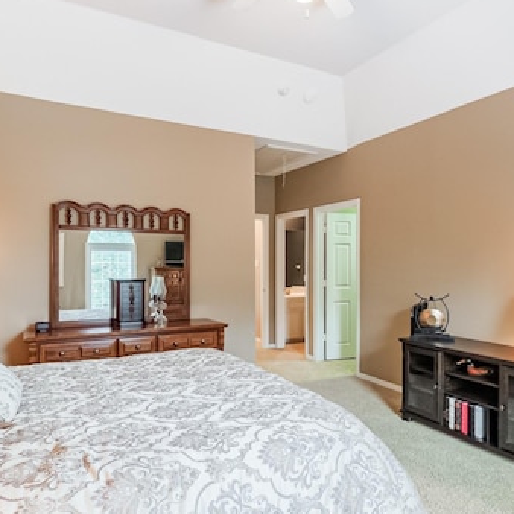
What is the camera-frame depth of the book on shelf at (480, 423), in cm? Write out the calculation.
Edges: (479, 405), (480, 442)
True span parallel to the image plane ~ 26.0 cm
Span in the image = sqrt((480 - 479)**2 + (442 - 405)**2) = 37 px
Focal length ~ 440 px
Distance = focal length * true span / span in the image = 440 * 26.0 / 37 = 309.2 cm
